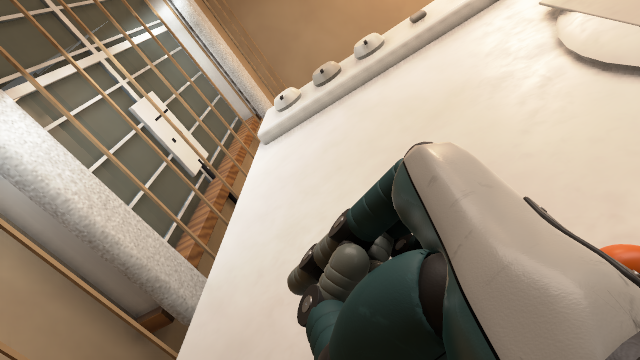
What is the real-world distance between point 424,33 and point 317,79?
352 mm

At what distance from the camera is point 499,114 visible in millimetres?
624

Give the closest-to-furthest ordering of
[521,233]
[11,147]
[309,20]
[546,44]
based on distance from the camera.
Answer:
[521,233]
[546,44]
[11,147]
[309,20]

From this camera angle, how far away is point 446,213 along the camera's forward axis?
0.102 metres

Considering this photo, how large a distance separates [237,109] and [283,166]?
1366 millimetres

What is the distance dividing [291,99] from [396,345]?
121.4cm

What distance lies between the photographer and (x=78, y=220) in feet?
2.779

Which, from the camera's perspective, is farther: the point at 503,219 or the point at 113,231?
the point at 113,231

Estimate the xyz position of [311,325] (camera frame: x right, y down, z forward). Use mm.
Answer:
(-3, 54, 141)

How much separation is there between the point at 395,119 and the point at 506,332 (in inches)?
31.45

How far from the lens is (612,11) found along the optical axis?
61.1 centimetres

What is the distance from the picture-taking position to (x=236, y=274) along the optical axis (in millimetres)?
725

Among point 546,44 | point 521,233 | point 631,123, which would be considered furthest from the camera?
point 546,44

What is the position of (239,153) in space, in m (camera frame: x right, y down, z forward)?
(-0.389, -0.128, 1.846)

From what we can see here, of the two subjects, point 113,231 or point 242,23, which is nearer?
point 113,231

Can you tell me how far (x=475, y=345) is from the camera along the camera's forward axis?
0.243 feet

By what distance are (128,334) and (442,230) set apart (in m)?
1.147

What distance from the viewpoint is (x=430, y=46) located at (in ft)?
3.537

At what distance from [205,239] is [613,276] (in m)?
1.336

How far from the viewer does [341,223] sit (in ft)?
0.530

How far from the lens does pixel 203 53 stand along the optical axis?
2.117m

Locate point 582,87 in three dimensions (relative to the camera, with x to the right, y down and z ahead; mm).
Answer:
(381, -134, 554)

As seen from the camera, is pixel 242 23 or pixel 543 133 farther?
pixel 242 23
